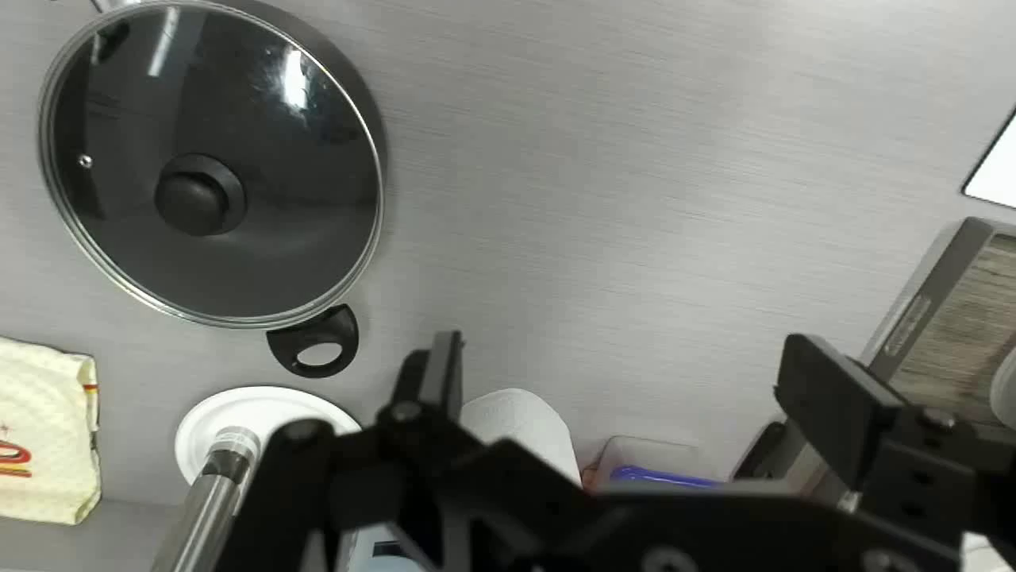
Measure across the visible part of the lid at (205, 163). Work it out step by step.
Actual size: about 24.4 cm
Endpoints: (38, 157), (381, 170)
Apparent size = sqrt((381 - 38)^2 + (170 - 157)^2) = 343 px
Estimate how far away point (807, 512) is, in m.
0.092
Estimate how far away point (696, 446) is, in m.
0.735
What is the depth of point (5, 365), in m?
0.613
